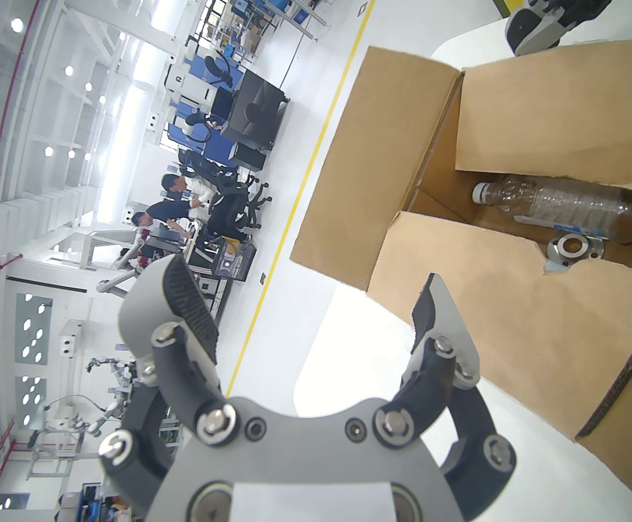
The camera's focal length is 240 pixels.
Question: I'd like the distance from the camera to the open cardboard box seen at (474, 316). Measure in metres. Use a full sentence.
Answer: In this image, the depth of the open cardboard box seen at (474, 316) is roughly 0.204 metres.

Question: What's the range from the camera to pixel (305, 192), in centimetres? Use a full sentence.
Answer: In this image, the depth of pixel (305, 192) is roughly 222.2 centimetres.

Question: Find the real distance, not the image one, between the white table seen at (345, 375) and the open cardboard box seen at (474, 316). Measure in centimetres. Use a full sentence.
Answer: The 3D distance between the white table seen at (345, 375) and the open cardboard box seen at (474, 316) comes to 39.1 centimetres.

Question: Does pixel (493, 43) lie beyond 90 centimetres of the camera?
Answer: no

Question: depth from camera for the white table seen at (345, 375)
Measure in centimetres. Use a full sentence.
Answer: From the lens, the white table seen at (345, 375) is about 52.9 centimetres away.

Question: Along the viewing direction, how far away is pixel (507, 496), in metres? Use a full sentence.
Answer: In this image, the depth of pixel (507, 496) is roughly 0.258 metres.

